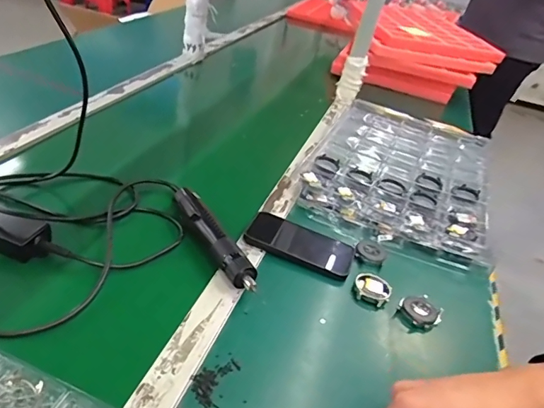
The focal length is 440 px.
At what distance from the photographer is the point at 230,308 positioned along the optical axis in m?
0.50

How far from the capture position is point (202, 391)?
399 millimetres

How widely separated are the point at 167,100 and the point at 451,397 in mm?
1127

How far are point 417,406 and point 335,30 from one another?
1896 millimetres

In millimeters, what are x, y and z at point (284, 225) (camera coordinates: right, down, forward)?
(15, 33, 640)

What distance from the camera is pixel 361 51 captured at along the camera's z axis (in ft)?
3.82

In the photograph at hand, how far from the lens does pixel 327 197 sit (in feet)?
2.34

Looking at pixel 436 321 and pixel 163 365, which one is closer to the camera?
pixel 163 365

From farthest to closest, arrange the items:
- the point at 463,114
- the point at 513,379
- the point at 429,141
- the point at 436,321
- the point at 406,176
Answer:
the point at 463,114, the point at 429,141, the point at 406,176, the point at 436,321, the point at 513,379

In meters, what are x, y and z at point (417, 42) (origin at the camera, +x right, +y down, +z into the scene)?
(0.380, -0.428, 1.286)

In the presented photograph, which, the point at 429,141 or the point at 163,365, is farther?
the point at 429,141

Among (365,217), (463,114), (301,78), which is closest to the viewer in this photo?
(365,217)

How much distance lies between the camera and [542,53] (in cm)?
179.8

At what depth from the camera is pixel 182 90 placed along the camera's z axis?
4.250 ft

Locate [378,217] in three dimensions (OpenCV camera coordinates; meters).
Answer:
(0.156, 0.023, 0.686)

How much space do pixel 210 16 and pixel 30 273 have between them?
95.8 cm

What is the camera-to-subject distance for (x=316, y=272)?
22.85 inches

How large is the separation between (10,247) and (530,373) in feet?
1.76

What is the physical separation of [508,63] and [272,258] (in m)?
1.60

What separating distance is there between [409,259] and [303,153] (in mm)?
324

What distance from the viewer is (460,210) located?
753 millimetres

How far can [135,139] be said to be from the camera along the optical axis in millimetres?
1271

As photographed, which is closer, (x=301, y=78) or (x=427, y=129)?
(x=427, y=129)
